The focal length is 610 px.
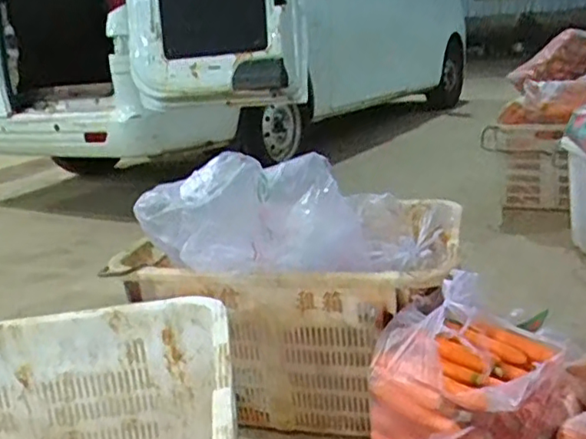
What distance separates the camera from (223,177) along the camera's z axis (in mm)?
1015

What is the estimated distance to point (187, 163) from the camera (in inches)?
113.82

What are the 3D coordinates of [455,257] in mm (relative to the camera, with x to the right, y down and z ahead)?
(297, 69, 1105)

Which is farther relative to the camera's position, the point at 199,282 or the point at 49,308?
the point at 49,308

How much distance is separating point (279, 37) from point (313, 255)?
1.104 metres

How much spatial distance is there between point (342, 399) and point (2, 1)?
2.315 metres

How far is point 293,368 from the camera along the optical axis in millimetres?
1136

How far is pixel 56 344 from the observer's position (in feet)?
3.124

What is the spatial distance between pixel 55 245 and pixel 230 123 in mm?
902

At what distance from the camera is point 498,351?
942 mm

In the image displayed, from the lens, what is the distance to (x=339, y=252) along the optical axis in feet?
3.945

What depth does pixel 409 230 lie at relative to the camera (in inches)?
51.25

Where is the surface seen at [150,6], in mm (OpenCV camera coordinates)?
(-498, -743, 2115)

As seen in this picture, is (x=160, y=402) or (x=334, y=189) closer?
(x=160, y=402)

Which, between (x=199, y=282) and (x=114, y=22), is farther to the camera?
(x=114, y=22)

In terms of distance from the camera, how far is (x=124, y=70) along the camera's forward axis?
7.492ft

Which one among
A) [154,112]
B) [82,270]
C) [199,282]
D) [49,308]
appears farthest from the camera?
[154,112]

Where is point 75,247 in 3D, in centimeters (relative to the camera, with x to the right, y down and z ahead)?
(-82.3, 10.6, 229.6)

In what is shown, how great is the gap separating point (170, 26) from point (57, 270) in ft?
3.520

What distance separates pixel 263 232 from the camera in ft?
3.483

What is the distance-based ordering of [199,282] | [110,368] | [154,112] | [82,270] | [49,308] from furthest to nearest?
[154,112] > [82,270] > [49,308] > [199,282] > [110,368]

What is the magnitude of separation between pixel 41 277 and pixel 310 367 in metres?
1.324

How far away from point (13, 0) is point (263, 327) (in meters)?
2.127
